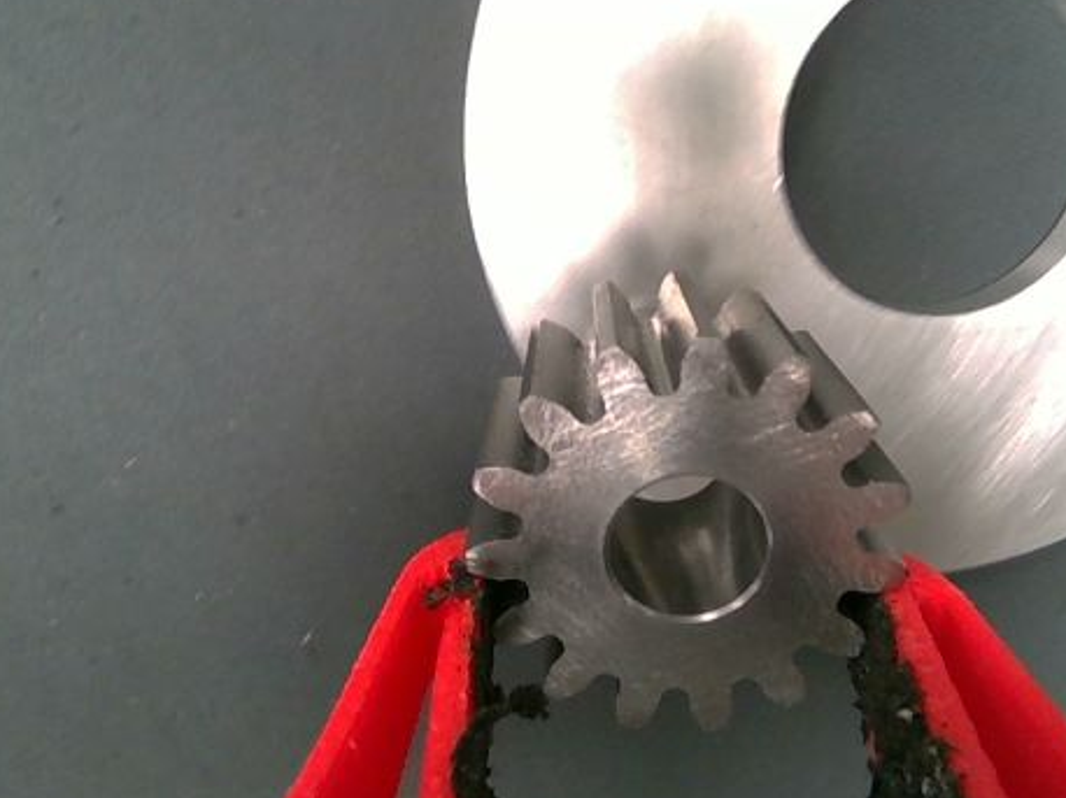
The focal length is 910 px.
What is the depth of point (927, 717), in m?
0.071
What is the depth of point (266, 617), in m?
0.152
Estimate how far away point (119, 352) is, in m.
0.139
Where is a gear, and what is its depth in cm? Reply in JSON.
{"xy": [685, 508], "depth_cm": 9.8}
